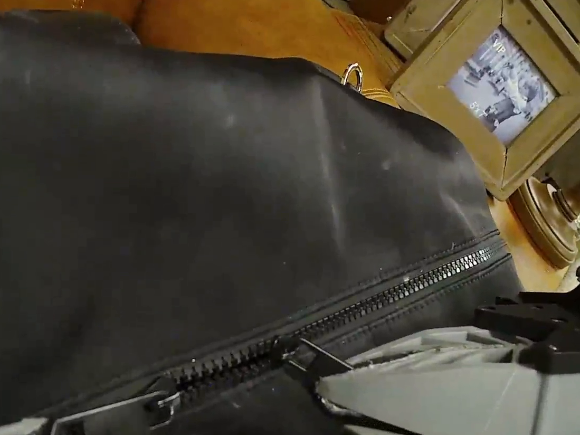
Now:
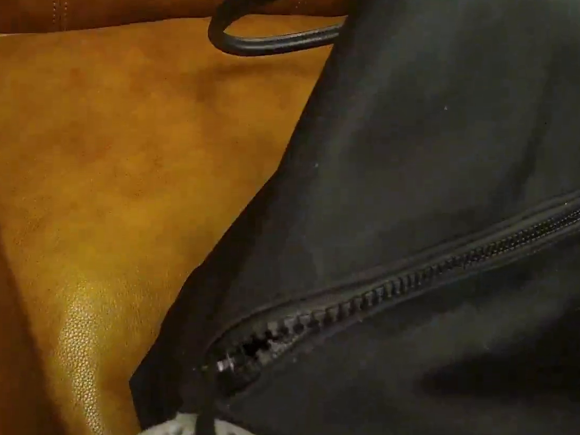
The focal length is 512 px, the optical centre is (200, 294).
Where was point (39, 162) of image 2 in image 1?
out of view
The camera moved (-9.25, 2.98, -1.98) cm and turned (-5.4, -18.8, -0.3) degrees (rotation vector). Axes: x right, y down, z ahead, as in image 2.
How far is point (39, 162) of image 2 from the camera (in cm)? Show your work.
Match in image 1: out of view, so can't triangulate
Depth by eye ≈ 35.8 cm
